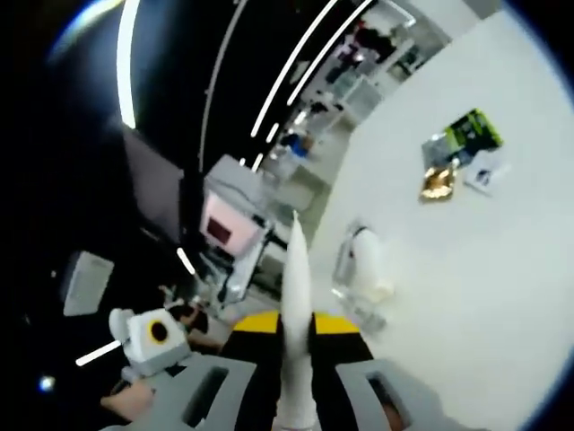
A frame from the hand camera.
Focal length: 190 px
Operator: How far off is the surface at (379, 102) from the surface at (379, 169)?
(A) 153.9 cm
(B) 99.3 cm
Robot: A
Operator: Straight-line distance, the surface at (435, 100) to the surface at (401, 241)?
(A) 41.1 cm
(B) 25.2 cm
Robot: A
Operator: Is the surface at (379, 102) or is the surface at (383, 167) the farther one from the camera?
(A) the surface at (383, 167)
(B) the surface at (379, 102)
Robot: B
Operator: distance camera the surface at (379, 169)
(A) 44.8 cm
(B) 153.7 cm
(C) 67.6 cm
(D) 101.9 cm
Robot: A
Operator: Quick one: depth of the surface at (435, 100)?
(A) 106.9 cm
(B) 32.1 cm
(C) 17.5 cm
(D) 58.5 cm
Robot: B
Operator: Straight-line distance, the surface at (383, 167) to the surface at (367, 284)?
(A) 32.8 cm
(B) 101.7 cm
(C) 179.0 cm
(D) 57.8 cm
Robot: A
